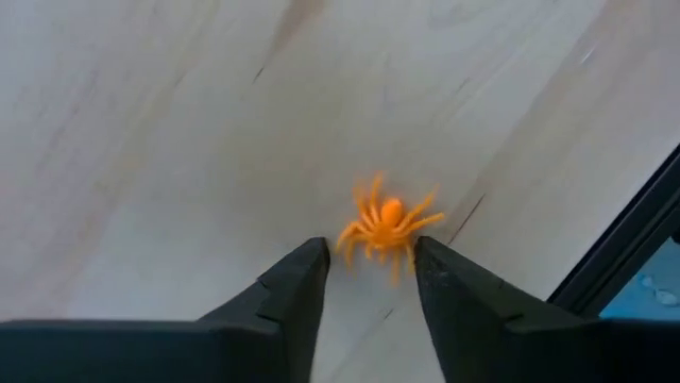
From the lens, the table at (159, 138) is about 8.7 cm away.
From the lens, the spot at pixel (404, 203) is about 9.7 cm away.
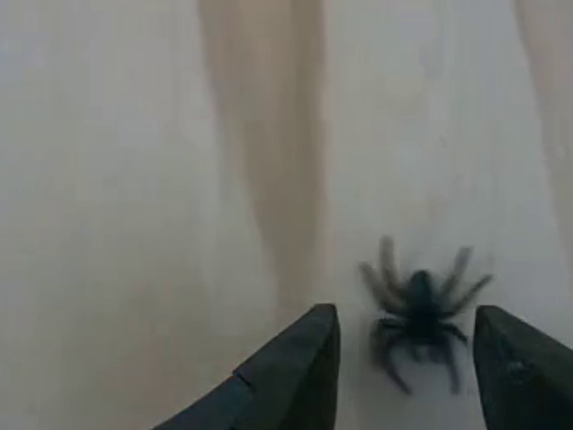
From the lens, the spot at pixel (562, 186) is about 13.4 cm away.
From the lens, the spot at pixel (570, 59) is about 14.2 cm away.
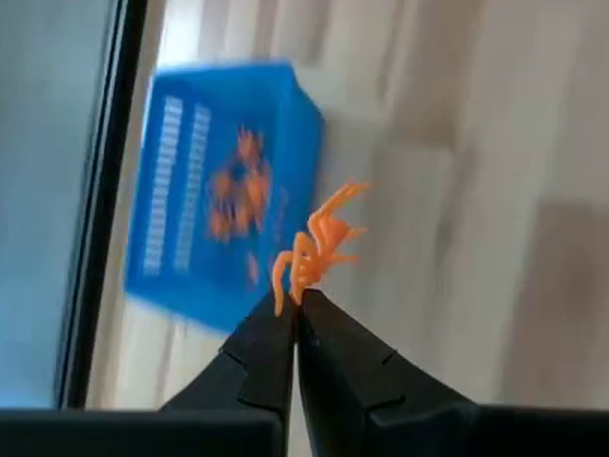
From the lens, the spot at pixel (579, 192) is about 23.7 cm away.
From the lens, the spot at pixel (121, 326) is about 40.2 cm away.
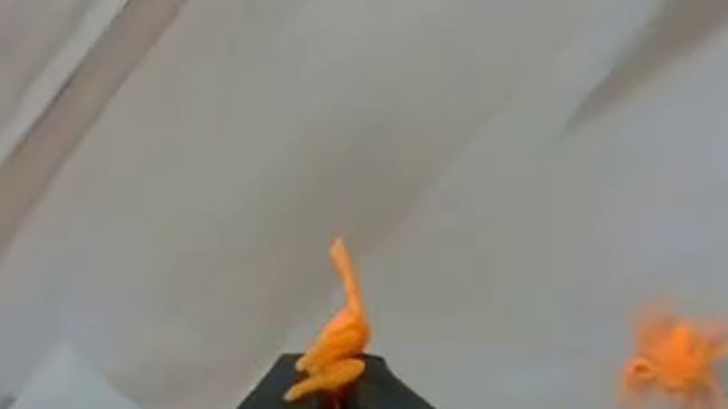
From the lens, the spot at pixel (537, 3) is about 19.0 cm away.
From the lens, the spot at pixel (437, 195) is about 19.2 cm away.
